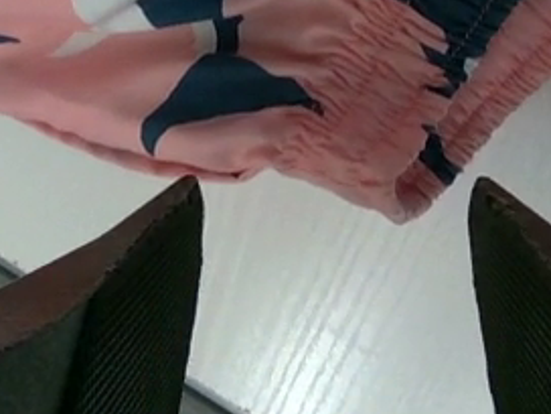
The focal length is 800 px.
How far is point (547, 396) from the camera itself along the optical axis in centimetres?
9.9

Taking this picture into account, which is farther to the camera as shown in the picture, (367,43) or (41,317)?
(367,43)

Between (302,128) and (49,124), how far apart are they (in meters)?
0.073

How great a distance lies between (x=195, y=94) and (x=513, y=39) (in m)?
0.074

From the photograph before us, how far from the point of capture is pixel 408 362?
0.832ft

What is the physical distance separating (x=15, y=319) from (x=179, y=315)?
4.4 cm

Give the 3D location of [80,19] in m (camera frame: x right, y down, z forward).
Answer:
(-0.045, -0.043, 0.187)

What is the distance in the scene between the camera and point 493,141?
0.699 ft

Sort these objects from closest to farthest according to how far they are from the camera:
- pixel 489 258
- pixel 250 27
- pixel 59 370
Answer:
1. pixel 59 370
2. pixel 489 258
3. pixel 250 27

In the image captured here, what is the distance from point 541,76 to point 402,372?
11.4 cm

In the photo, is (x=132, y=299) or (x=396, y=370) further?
(x=396, y=370)

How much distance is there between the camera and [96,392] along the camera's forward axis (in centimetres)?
9.3

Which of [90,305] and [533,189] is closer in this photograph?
[90,305]

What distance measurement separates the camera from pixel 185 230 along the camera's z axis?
132 millimetres

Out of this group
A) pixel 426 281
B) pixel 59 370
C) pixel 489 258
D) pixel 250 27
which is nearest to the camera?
pixel 59 370

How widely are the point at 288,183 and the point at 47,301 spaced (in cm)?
15.8

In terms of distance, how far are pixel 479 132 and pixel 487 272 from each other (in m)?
0.057

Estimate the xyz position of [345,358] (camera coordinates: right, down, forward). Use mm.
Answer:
(23, 48, 263)

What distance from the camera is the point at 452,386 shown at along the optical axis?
250 millimetres

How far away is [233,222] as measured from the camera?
0.261 m

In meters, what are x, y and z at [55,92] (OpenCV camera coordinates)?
(-0.055, -0.029, 0.207)

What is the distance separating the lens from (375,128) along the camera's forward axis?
0.180m

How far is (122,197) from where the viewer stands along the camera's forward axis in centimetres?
27.6
